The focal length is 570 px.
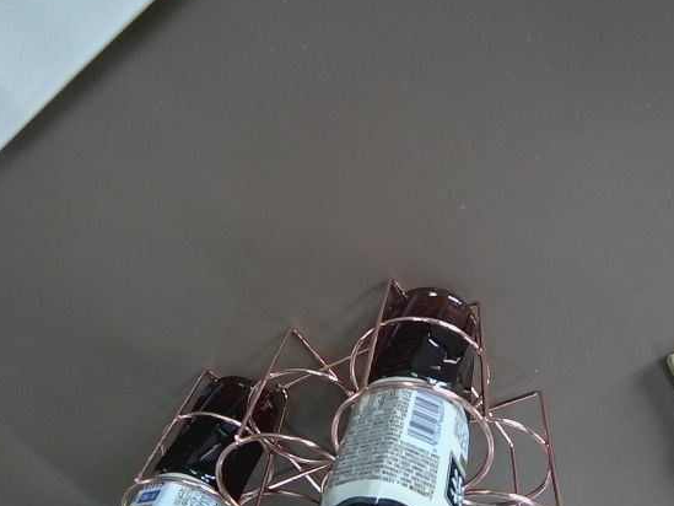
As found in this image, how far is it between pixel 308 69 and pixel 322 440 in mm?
304

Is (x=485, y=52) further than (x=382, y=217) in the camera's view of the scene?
No

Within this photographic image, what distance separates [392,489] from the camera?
0.769 ft

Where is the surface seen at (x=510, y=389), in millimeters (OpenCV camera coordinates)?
(130, 103, 420)

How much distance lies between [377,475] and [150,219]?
244 mm

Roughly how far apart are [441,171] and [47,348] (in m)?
0.353

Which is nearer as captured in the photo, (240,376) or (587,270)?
(587,270)

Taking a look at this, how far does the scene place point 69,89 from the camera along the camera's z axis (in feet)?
1.177

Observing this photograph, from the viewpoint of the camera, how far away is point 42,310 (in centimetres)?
45.5

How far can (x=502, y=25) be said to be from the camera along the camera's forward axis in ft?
0.983

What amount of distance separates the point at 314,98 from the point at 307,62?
0.069ft

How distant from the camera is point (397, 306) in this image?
1.229 feet

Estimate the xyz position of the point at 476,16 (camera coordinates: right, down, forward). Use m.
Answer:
(0.074, -0.126, 0.300)

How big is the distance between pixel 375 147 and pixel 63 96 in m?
0.198

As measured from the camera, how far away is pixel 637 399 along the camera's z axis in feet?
1.331

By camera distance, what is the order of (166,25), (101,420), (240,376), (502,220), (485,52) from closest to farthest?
(485,52), (166,25), (502,220), (240,376), (101,420)

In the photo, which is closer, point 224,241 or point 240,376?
point 224,241

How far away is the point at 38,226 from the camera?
0.415 meters

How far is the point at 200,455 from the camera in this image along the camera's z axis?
0.380m

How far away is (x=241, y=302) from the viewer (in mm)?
420

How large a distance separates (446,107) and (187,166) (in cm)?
16.9

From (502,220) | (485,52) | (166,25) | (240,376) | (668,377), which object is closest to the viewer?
(485,52)

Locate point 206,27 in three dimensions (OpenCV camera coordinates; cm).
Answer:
(-7.4, -12.8, 32.6)
